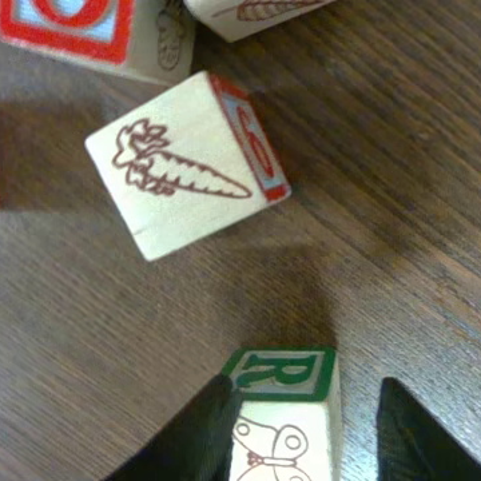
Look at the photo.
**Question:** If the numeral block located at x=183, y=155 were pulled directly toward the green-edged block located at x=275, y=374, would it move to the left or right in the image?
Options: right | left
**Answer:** right

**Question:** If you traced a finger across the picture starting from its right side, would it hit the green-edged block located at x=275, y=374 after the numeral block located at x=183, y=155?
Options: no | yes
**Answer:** no

